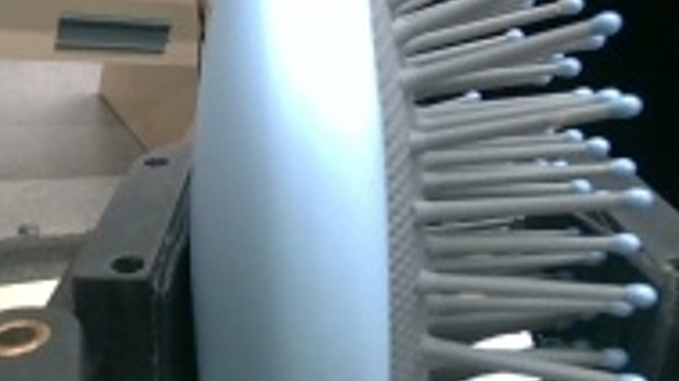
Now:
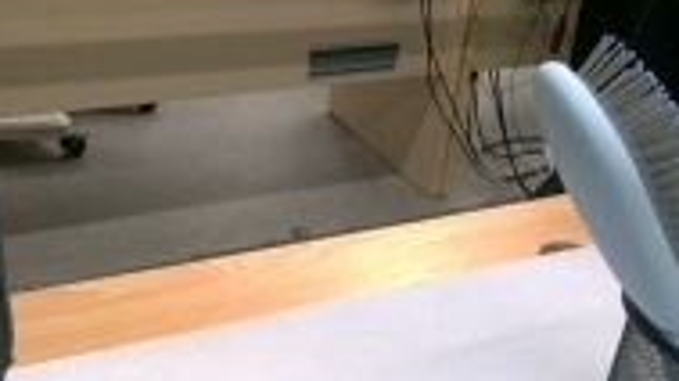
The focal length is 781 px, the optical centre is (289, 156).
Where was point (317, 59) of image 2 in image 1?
[68, 29]
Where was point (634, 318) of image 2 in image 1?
out of view
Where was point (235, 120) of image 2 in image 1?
out of view
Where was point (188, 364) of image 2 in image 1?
out of view
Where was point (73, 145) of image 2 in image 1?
out of view
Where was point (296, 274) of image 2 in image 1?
out of view
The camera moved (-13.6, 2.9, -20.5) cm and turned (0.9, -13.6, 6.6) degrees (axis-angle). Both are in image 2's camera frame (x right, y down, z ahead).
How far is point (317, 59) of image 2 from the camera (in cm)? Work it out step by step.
Same point in image 1: (68, 29)
Lens distortion: small
Corrected for the turn = (68, 29) rotated by (-0.9, 13.6, -6.6) degrees = (247, 61)
Shift in x = 247 - 317 = -70 px
Pixels from centre = 247 - 289 = -42 px
Depth = (focal length · move right - pixels from centre · move ahead) / shift = (781 · (-13.6) - (-42) · (-20.5)) / (-70) = (-10621.6 - 861) / (-70) = -11482.6 / (-70) = 164.0 cm
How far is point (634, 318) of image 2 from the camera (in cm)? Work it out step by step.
Same point in image 1: out of view, so can't triangulate
Estimated depth ≈ 32.0 cm
